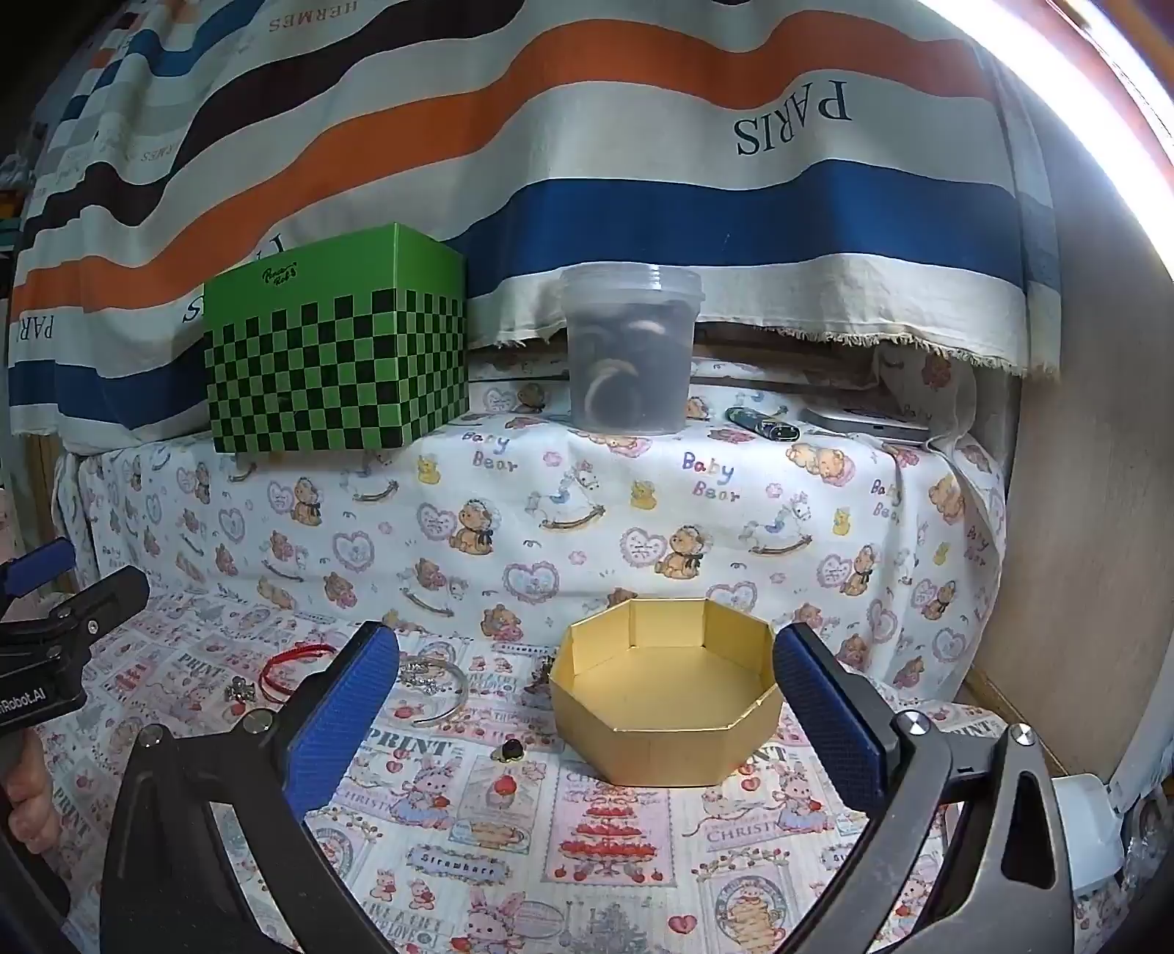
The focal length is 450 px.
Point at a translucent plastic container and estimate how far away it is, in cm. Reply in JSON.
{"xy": [629, 312], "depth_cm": 24.6}
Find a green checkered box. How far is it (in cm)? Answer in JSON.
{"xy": [336, 343], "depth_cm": 22.1}
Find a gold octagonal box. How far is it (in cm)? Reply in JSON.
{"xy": [666, 693], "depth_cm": 24.2}
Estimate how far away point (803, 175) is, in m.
0.216
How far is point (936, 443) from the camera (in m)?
0.255
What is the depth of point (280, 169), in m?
0.240
